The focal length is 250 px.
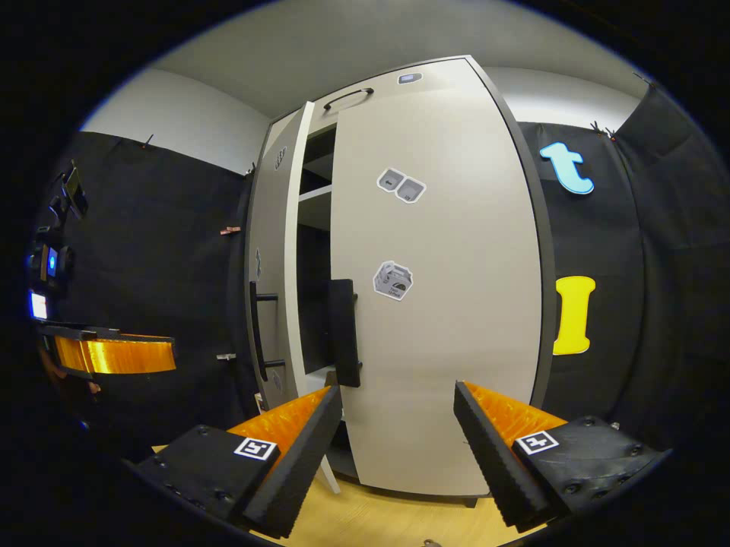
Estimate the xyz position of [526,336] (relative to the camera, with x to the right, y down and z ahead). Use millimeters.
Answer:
(173, 78, 212)

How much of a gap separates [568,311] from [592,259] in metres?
0.23

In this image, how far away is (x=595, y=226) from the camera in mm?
544

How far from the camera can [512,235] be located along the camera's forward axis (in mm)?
225

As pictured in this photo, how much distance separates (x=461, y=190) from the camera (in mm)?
248

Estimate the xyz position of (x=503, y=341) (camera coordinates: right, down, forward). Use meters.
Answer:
(0.146, 0.083, 0.221)

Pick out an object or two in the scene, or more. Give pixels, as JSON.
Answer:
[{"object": "pale shelf", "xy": [314, 194]}]

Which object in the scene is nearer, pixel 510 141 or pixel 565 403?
pixel 510 141

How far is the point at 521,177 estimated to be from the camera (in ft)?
0.73

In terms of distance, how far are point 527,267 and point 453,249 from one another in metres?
0.09

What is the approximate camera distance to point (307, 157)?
0.54 meters

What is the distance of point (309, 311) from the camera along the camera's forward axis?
609 millimetres

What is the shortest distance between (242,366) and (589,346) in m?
1.37

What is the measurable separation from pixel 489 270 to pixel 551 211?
69.9 centimetres

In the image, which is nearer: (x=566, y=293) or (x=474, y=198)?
(x=474, y=198)

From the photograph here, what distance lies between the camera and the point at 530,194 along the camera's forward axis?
0.725 feet

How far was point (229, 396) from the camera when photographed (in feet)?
2.61

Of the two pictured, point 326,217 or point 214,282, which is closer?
point 326,217
